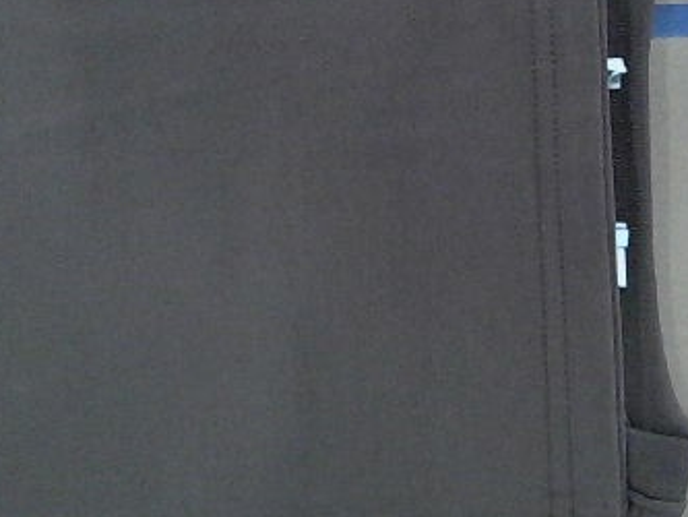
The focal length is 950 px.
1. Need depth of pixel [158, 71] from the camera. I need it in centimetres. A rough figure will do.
31
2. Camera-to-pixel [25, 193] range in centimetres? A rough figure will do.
32
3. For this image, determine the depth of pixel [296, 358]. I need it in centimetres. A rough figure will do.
30
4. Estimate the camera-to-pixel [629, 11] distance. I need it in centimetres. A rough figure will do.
27
